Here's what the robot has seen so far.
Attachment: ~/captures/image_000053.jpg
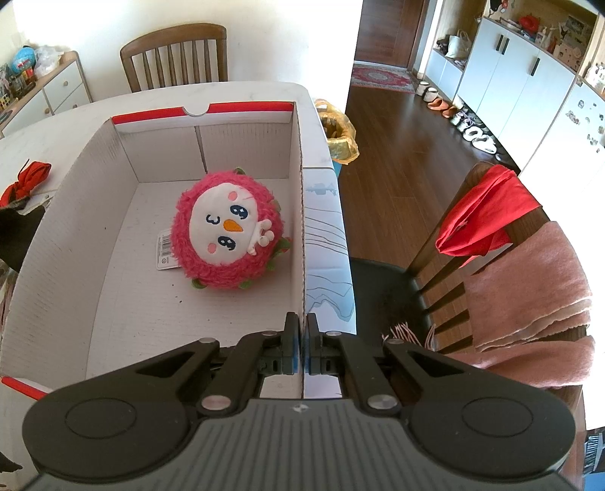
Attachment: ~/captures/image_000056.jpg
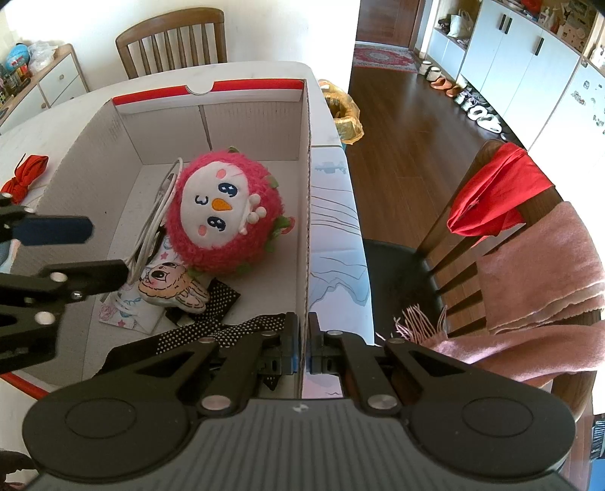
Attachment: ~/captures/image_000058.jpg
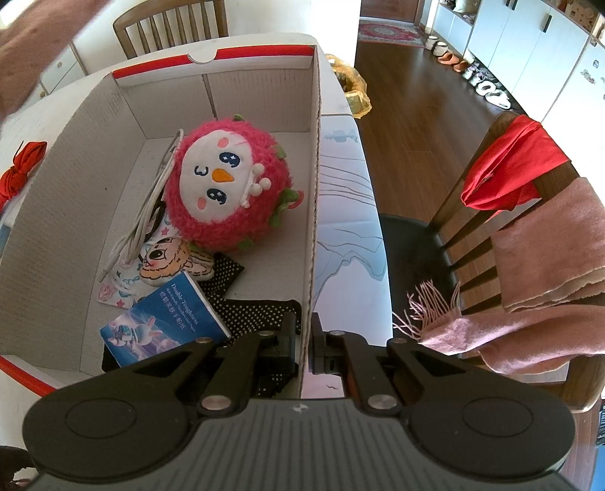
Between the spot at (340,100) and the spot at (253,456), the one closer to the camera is the spot at (253,456).
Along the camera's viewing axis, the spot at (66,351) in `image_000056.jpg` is 166 mm out.
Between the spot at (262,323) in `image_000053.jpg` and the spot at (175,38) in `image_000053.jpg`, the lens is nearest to the spot at (262,323) in `image_000053.jpg`.
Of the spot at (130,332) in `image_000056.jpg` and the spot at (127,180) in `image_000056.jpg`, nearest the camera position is the spot at (130,332) in `image_000056.jpg`.
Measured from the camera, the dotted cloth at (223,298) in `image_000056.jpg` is 222 mm away.
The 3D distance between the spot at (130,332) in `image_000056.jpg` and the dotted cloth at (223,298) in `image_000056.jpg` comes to 95 mm.
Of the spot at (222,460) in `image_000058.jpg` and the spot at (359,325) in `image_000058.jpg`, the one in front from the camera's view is the spot at (222,460) in `image_000058.jpg`.
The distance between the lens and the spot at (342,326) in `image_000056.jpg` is 213 mm.
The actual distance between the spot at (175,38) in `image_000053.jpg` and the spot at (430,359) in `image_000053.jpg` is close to 1083 mm.
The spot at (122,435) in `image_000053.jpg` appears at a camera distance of 39 mm.
